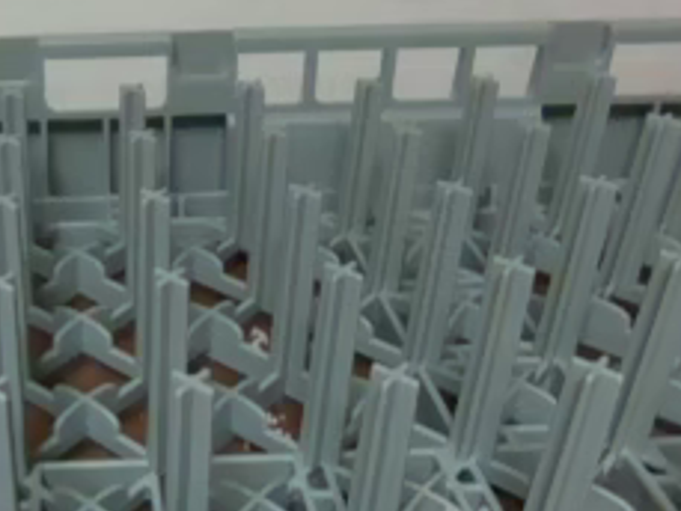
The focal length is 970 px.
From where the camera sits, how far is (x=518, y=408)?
1.251 ft

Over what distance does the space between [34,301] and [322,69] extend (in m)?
0.20

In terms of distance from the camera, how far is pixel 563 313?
0.40 meters

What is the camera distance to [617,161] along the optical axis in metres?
0.52

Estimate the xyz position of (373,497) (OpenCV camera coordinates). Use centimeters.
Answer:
(0.8, 6.8, 27.9)

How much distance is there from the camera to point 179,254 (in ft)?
1.51

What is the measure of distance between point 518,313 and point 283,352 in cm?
9.4

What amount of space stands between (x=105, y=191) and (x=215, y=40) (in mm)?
91

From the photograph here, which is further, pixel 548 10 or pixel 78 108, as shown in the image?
pixel 548 10

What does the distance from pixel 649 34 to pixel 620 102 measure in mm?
34

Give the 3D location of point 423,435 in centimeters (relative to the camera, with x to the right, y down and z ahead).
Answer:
(2.7, 6.4, 35.9)

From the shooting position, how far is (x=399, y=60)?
1.714 feet

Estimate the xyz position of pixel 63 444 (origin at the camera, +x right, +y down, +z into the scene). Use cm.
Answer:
(-9.7, 6.7, 32.8)

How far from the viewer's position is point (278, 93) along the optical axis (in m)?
0.50

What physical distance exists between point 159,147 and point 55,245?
69mm

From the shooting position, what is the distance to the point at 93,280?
42.3 centimetres

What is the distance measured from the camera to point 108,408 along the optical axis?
34.7cm

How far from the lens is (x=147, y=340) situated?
0.36m

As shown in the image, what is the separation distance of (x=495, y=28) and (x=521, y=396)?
0.19m

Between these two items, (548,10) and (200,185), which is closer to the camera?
(200,185)
